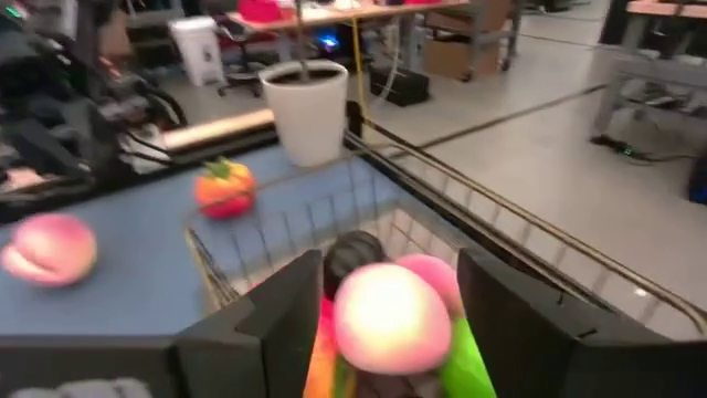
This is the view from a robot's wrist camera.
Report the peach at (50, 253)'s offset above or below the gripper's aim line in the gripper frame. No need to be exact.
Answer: The gripper should go 12 centimeters down.
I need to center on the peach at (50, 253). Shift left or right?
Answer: Left.
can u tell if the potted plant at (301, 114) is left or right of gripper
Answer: Left.
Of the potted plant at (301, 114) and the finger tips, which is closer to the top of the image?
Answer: The potted plant at (301, 114) is nearer the top of the image than the finger tips.
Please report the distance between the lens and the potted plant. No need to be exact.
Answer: Roughly 51 centimeters.
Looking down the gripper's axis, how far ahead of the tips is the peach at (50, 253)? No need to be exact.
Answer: Roughly 22 centimeters.
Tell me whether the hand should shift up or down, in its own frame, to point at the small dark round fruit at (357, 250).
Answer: Move down.
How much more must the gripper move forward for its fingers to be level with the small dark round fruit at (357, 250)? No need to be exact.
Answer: Roughly 18 centimeters.
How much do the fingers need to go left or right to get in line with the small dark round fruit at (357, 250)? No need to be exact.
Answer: Left: 1 centimeter.
